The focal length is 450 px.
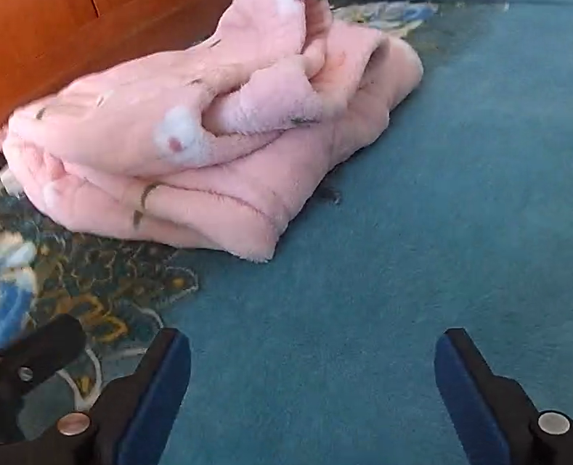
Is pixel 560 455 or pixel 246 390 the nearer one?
pixel 560 455

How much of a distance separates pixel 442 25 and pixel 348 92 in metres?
0.286

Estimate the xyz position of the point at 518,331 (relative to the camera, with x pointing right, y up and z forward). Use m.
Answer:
(0.082, -0.036, 0.141)

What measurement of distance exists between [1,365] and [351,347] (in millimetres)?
128

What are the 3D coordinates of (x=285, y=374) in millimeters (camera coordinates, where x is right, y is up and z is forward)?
(-1, -53, 163)

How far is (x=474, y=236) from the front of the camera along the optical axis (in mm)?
184

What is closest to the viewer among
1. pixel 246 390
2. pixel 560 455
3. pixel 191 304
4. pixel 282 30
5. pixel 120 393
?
pixel 560 455

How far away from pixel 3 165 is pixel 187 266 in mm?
412

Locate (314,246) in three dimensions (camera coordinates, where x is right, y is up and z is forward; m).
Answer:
(0.013, -0.007, 0.215)

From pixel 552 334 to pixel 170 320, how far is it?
164 millimetres

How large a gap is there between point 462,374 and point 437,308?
2.97 inches

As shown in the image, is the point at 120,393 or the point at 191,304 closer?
the point at 120,393

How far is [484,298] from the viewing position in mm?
158

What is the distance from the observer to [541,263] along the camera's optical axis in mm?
159

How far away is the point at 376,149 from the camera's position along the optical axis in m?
0.266

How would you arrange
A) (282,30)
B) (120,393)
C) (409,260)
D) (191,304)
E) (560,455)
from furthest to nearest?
(282,30) → (191,304) → (409,260) → (120,393) → (560,455)

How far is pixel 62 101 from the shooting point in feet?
1.059

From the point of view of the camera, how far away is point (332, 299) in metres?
0.185

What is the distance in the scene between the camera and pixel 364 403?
0.467ft

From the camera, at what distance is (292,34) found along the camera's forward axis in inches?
9.67

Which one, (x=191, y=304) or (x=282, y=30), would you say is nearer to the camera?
(x=191, y=304)

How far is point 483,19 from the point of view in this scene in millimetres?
404
